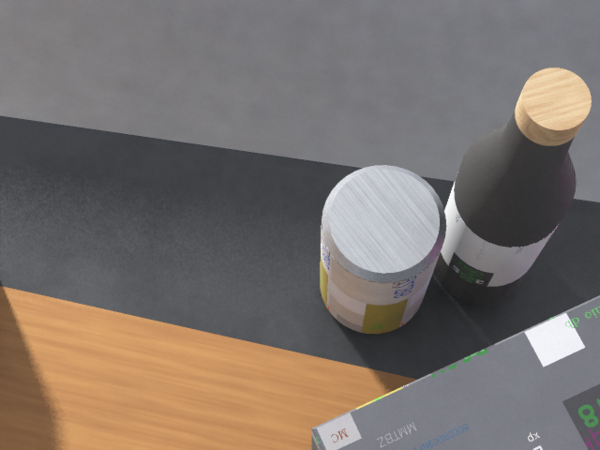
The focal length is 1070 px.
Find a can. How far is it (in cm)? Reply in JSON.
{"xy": [379, 247], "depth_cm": 55.8}
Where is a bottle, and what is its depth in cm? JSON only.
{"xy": [513, 190], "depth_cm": 52.0}
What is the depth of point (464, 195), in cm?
54.9
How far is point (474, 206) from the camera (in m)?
0.55
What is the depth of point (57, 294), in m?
0.68
